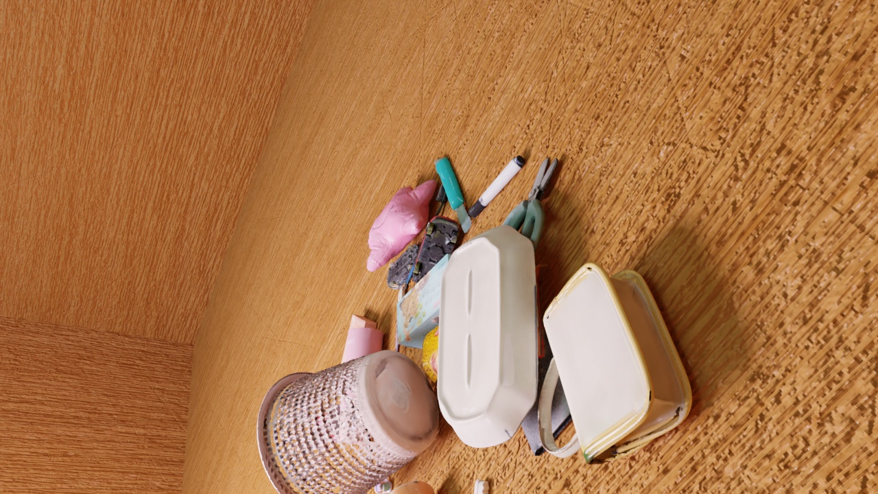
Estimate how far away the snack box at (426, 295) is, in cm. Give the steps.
Opposite edges: (437, 263), (421, 347)
Physical span ≈ 13.0 cm
Apparent span = √((437 - 421)² + (347 - 263)²) = 86 px
Focal length ≈ 630 px
Distance from the camera = focal length · physical span / apparent span = 630 · 13.0 / 86 = 95.2 cm
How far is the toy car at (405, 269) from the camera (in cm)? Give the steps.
Opposite edges: (409, 245), (395, 289)
Physical span ≈ 8.1 cm
Apparent span = √((409 - 395)² + (289 - 245)²) = 46 px
Distance from the camera = focal length · physical span / apparent span = 630 · 8.1 / 46 = 110.9 cm
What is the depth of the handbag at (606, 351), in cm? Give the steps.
Opposite edges: (590, 263), (590, 462)
Physical span ≈ 19.5 cm
Apparent span = 462 - 263 = 199 px
Distance from the camera = focal length · physical span / apparent span = 630 · 19.5 / 199 = 61.7 cm
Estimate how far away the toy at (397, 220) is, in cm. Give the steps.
Opposite edges: (436, 181), (366, 265)
Physical span ≈ 19.5 cm
Apparent span = √((436 - 366)² + (265 - 181)²) = 109 px
Distance from the camera = focal length · physical span / apparent span = 630 · 19.5 / 109 = 112.7 cm
